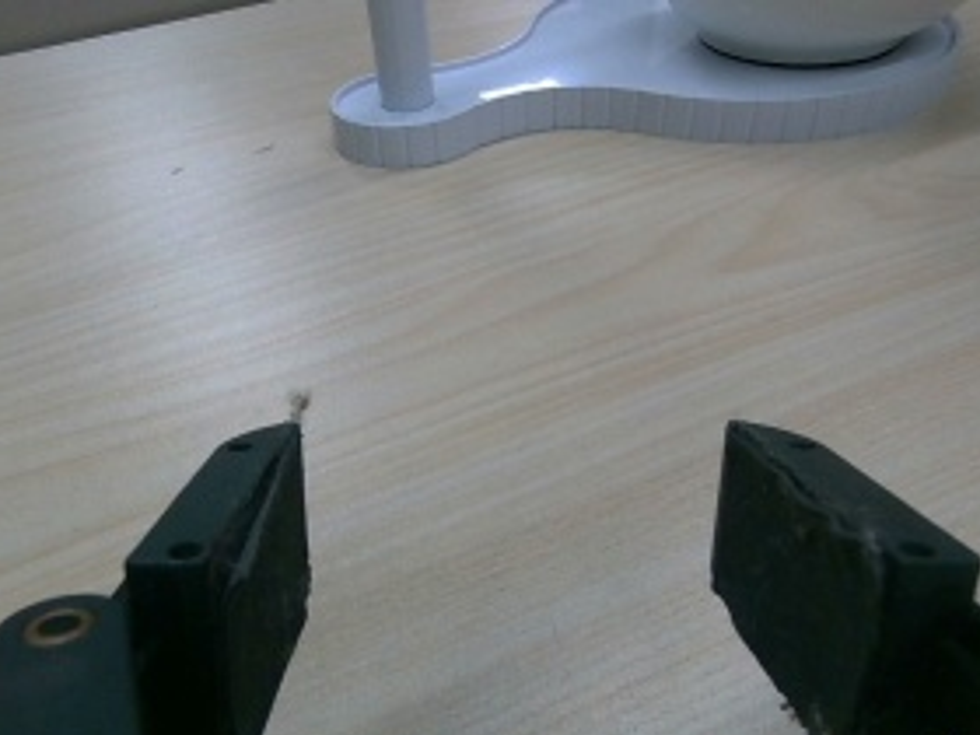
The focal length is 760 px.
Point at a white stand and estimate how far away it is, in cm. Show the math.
Location: (607, 64)
Edge pixels: (348, 84), (946, 84)
Size in the image = 946 - 348 = 598 px
Physical size: about 22.2 cm
Depth = focal length * physical size / size in the image = 760 * 22.2 / 598 = 28.2 cm
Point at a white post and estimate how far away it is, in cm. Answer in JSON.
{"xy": [397, 82], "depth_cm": 26.7}
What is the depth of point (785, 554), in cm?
8.4
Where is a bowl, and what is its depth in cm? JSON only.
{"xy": [792, 40], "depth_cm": 26.0}
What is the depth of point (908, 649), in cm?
6.9
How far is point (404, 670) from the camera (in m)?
0.132
